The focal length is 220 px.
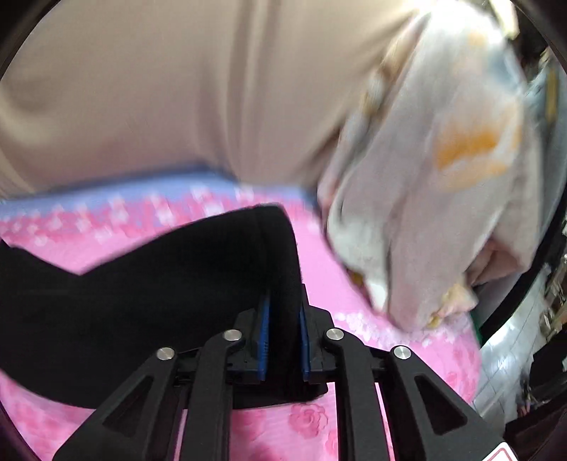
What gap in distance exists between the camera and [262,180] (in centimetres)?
43.2

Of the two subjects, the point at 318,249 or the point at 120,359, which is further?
the point at 318,249

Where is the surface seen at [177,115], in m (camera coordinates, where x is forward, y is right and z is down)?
(0.323, -0.198, -0.227)

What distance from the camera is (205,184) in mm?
390

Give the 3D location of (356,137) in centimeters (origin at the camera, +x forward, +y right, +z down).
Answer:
(30.2, 11.0, -15.7)

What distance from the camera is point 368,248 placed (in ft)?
1.053

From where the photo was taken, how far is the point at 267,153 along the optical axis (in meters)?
0.410

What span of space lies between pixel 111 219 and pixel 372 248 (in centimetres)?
42.1

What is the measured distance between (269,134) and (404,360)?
0.407 metres

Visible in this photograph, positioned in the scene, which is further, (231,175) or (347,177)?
(231,175)

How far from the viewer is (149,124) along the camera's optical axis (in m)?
0.311

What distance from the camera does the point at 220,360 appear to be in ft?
0.189

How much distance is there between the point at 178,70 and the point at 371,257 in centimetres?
44.7

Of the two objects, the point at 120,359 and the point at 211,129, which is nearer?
the point at 120,359

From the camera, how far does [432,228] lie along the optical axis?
0.232 meters

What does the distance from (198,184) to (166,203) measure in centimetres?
8.0

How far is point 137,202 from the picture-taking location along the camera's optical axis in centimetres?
31.6
